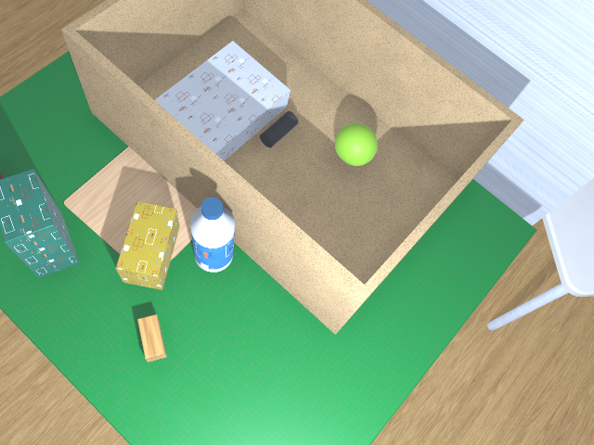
1. How far off is the cylinder at 278,129 from whoever took this picture?
a) 105.2 centimeters
b) 151.7 centimeters
a)
2. How far off is the bottle at 213,235 from whoever took this picture?
a) 83.2 centimeters
b) 39.6 centimeters
a)
3. How far off is the spot at pixel 265,143 from whoever took this picture?
a) 158.1 centimeters
b) 71.3 centimeters
c) 106.2 centimeters
d) 47.9 centimeters
c)
4. How far off is the box at 34,224 from whoever took this picture?
a) 54.4 centimeters
b) 115.7 centimeters
c) 79.3 centimeters
c)
5. How far off is the spot at pixel 222,6 from whoever took this picture?
a) 74.7 centimeters
b) 49.5 centimeters
c) 112.9 centimeters
c)
6. How far off is the spot at pixel 416,24 from whoever took this picture?
a) 28.9 centimeters
b) 108.6 centimeters
c) 56.0 centimeters
d) 210.6 centimeters
b)
7. How far off is the spot at pixel 141,322 from whoever took this picture?
a) 88.5 centimeters
b) 43.4 centimeters
a)
